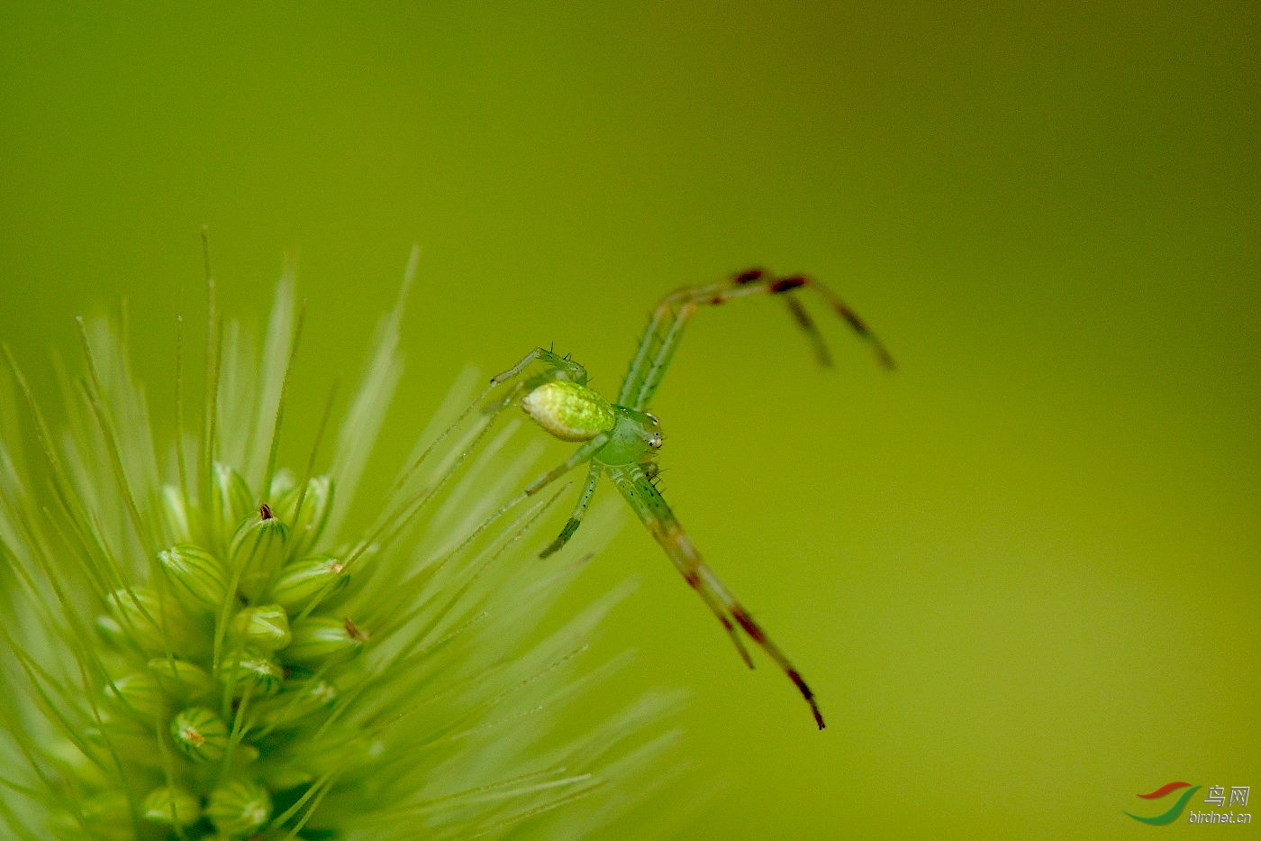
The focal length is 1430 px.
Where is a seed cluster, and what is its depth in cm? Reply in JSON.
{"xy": [223, 664], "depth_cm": 3.9}
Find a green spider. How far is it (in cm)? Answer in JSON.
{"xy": [640, 432], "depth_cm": 5.1}
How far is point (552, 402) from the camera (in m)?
0.047
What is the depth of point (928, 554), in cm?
7.0
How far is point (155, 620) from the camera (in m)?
0.039
